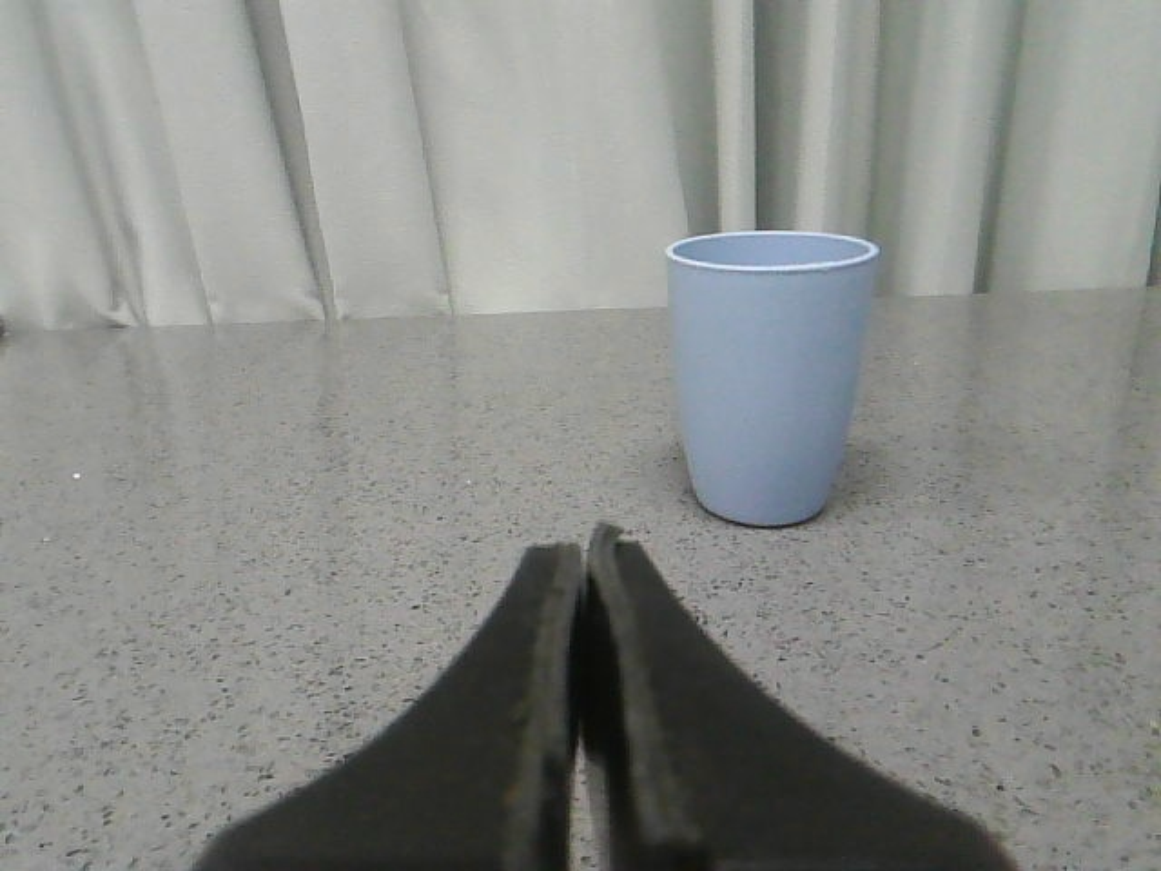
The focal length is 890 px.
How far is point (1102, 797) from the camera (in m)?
0.214
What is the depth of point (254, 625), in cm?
29.7
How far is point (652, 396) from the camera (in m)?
0.500
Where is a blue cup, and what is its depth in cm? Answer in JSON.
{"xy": [768, 307], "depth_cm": 30.5}
